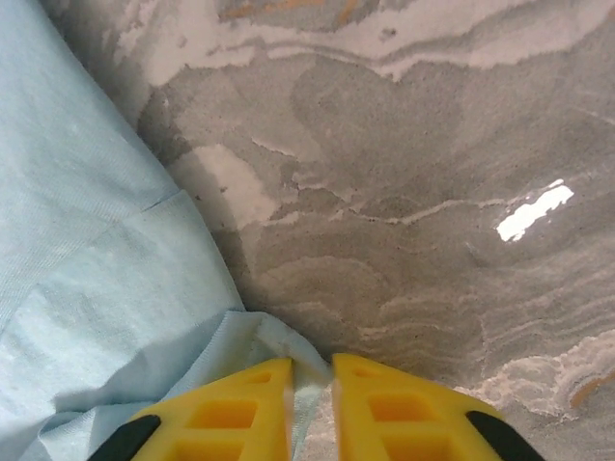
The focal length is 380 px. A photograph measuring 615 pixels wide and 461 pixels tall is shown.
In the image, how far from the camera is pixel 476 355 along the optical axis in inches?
3.41

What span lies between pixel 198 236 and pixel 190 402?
0.03m

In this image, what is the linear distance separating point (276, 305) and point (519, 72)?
0.226 feet

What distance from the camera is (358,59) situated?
0.07m

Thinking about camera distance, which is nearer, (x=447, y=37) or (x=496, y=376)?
(x=447, y=37)

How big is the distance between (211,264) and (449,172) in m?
0.06

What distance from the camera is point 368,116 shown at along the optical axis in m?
0.07

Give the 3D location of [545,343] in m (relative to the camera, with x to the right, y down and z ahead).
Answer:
(0.053, 0.025, 0.082)

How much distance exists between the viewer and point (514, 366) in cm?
8.6

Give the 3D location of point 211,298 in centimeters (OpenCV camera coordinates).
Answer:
(-2.3, 1.6, 8.9)

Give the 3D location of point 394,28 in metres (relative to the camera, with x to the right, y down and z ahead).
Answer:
(0.015, -0.035, 0.065)

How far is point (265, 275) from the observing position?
0.291 ft

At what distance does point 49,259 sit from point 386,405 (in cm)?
8.6

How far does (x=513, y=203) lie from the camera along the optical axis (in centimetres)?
7.2

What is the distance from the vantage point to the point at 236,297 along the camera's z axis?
9.0cm

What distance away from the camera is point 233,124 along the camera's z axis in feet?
0.25

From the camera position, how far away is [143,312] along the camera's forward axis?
9.4 cm

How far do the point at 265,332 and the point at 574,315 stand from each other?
0.224 feet

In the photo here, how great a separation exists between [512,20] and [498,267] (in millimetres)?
46

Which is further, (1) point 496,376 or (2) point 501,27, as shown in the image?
(1) point 496,376

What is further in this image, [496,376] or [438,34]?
[496,376]
